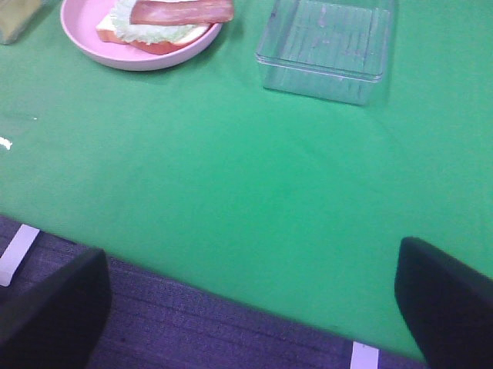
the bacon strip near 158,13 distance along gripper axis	38.2 centimetres
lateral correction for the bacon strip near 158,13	left
